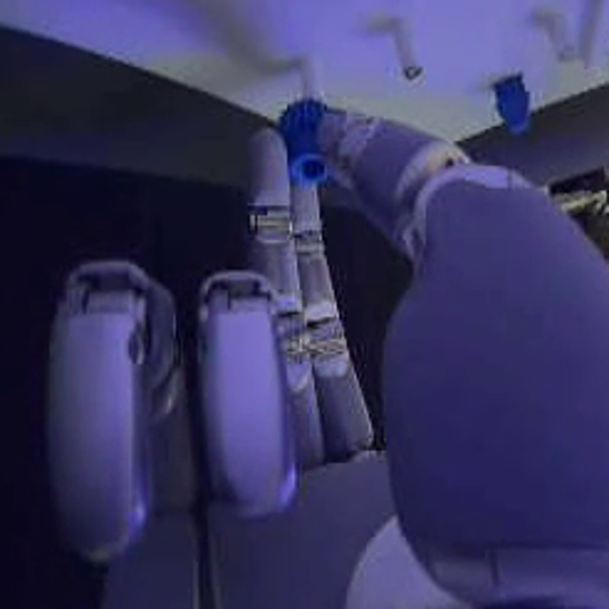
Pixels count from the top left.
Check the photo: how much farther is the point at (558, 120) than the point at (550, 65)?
The extra depth of the point at (558, 120) over the point at (550, 65) is 72 millimeters.

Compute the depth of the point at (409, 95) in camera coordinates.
The point at (409, 95) sits 159 millimeters from the camera.

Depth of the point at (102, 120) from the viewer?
In camera coordinates, the point at (102, 120) has a depth of 139 millimeters.

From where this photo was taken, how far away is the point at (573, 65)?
Measured from the camera, the point at (573, 65) is 130 millimeters away.

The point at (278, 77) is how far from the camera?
From where the picture was taken, the point at (278, 77) is about 130 millimeters away.

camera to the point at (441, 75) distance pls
Measured from the camera, the point at (441, 75) is 144 millimeters away.

